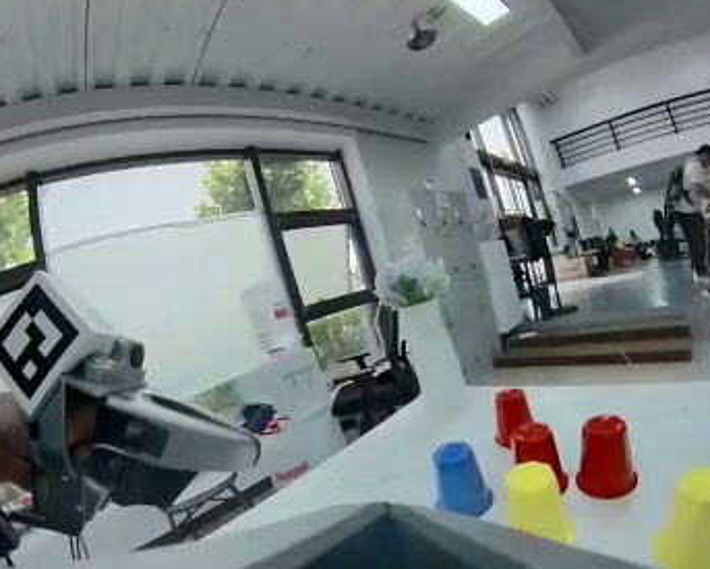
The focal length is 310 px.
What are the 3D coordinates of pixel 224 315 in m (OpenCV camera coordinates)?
(-1.015, 0.215, 2.383)

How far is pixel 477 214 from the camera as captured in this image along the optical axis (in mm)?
3724

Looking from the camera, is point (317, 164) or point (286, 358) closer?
point (286, 358)

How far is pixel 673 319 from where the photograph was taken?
190.1cm

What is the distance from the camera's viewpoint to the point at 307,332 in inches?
103.63

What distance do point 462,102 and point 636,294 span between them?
3.11m

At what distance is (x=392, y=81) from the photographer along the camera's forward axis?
109.39 inches

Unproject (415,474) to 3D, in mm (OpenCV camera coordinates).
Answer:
(87, 286, 408)

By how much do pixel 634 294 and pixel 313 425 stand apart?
4022 millimetres

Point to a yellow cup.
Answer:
[698, 524]

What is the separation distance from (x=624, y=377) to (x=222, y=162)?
142.57 inches

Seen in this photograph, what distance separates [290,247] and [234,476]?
1.92m

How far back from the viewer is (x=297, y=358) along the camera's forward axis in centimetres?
192.4

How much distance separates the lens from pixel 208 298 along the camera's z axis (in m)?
2.34

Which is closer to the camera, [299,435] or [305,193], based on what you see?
[299,435]

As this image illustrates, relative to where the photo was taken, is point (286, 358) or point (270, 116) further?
point (270, 116)

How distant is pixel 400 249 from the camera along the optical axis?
2832mm

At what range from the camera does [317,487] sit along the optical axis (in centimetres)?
45.6
